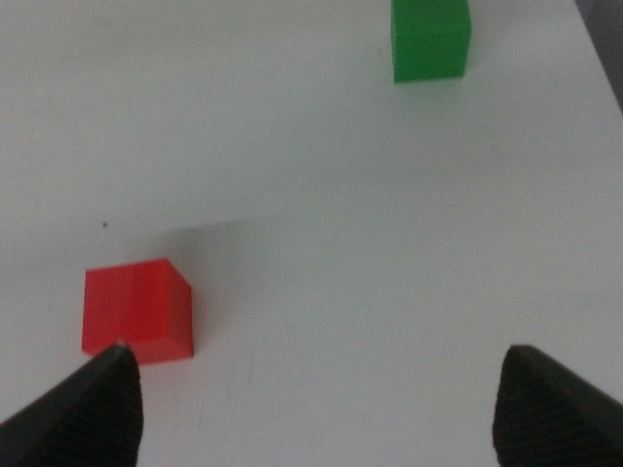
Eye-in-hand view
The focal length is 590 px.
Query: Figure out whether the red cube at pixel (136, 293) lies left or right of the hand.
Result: left
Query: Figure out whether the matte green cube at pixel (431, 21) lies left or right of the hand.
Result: right
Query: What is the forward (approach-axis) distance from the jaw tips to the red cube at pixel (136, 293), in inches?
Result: 8.0
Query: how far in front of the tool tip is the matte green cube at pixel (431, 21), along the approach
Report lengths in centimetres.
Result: 31.5
